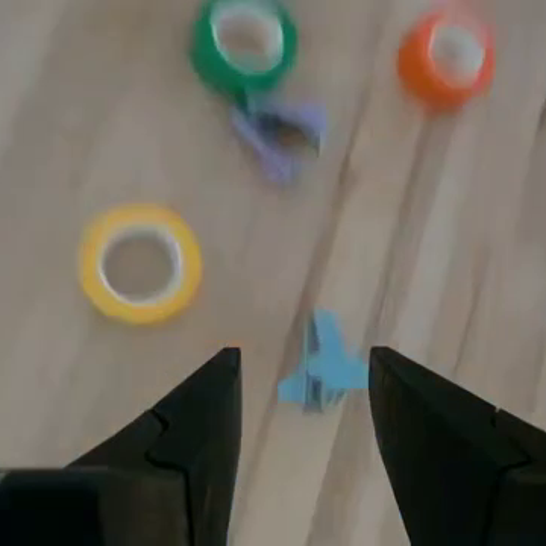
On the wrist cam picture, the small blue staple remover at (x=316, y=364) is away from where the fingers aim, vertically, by 2.9 inches down.
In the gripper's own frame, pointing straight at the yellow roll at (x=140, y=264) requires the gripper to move down.
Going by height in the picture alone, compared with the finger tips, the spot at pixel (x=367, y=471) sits lower.
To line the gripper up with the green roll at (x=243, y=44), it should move 0.8 inches to the left and 3.4 inches up.
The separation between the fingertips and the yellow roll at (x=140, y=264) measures 7.2 inches.
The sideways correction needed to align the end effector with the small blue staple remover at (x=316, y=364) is 0.8 inches to the right.
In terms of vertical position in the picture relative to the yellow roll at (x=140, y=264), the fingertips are further down.
